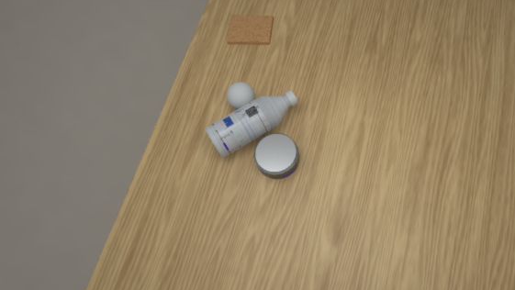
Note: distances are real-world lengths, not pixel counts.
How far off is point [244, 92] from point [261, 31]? 18.1 cm
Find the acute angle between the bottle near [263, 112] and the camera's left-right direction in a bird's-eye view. 29°
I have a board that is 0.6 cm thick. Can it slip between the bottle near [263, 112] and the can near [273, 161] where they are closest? Yes
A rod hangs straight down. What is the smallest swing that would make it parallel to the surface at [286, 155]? 90°
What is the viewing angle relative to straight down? 26°
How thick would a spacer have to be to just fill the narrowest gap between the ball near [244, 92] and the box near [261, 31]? 11.8 cm
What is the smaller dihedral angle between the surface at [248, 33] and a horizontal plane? 0°
